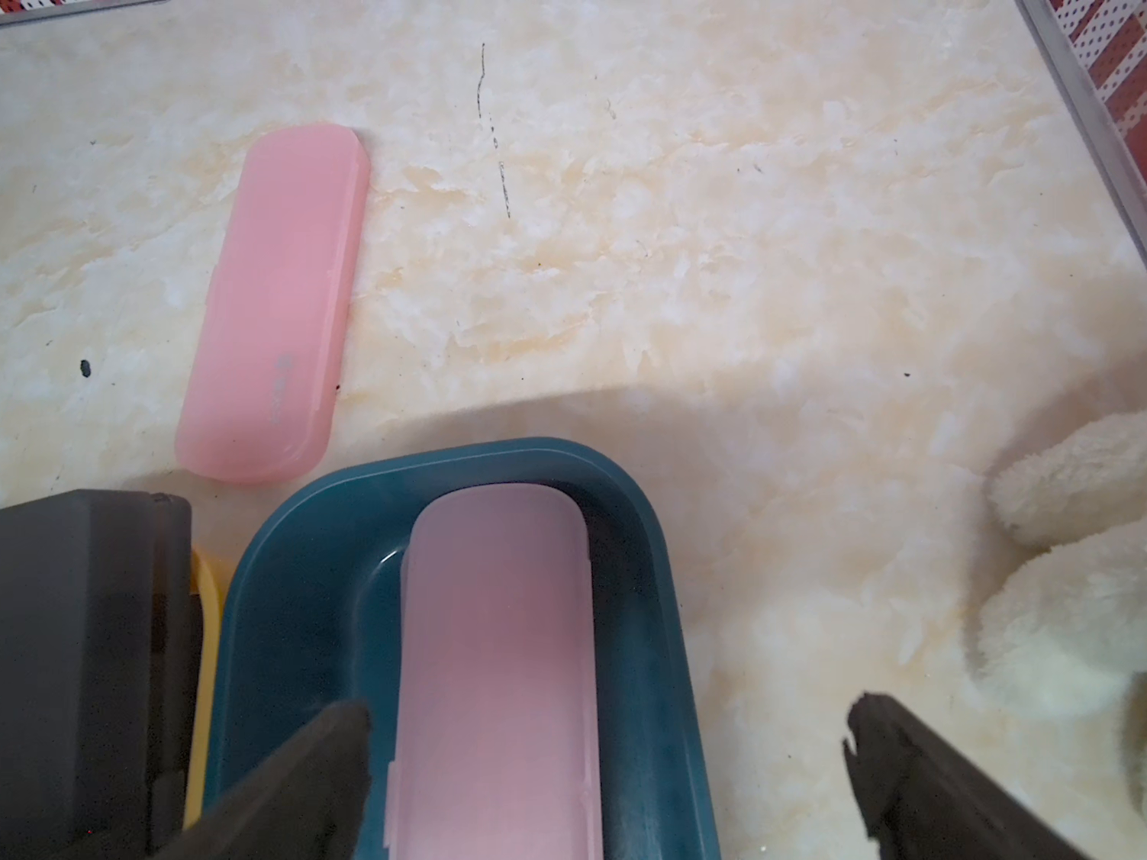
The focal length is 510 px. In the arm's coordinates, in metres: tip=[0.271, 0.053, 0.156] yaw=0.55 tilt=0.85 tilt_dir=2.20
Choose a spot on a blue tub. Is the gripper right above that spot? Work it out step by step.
Blue tub: at (278, 619)
Where the gripper would land: (640, 708)
Offset right in the image ≈ -0.147 m
Offset up in the image ≈ 0.030 m
Image right, in the arm's axes = (cos(yaw), sin(yaw)) = (cos(0.55), sin(0.55)) = (0.853, 0.523)
Image up, in the arm's axes = (-sin(yaw), cos(yaw)) = (-0.523, 0.853)
Move = offset right * image right + offset up * image up = -0.147 * (0.853, 0.523) + 0.030 * (-0.523, 0.853) = (-0.141, -0.051) m
Target = tip + move = (0.271, 0.053) + (-0.141, -0.051) = (0.130, 0.002) m
Length of the move = sqrt((-0.141)^2 + (-0.051)^2) = 0.150 m
Lined up (within 0.02 m)? 0.150 >= 0.02, so no
